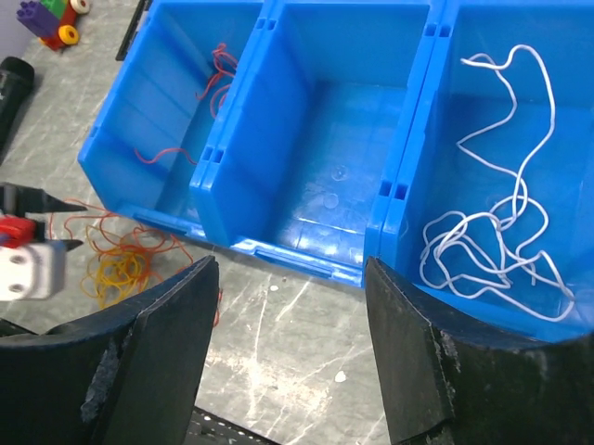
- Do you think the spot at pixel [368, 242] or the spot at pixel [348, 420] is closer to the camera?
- the spot at pixel [368, 242]
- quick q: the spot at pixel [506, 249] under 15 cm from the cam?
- no
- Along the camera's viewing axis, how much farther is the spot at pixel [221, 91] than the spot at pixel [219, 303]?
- 7.9 cm
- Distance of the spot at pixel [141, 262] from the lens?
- 43.2 cm
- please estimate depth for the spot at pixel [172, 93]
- 43.0 cm
